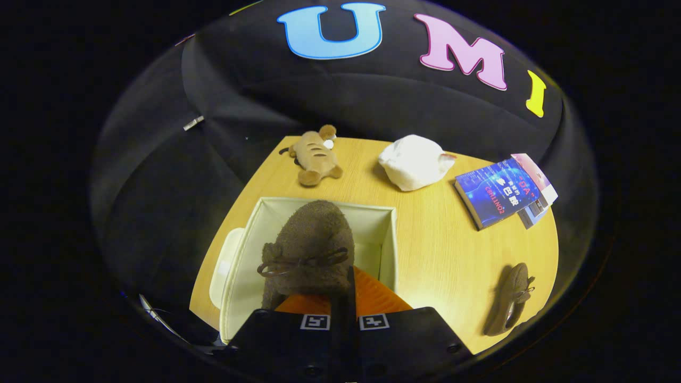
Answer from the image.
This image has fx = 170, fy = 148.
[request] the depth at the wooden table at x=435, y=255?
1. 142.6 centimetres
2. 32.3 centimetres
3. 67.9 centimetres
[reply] 2
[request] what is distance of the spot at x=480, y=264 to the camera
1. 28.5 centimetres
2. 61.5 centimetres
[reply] 1
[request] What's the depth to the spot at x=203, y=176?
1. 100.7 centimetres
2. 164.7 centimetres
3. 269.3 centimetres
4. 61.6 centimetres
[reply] 4
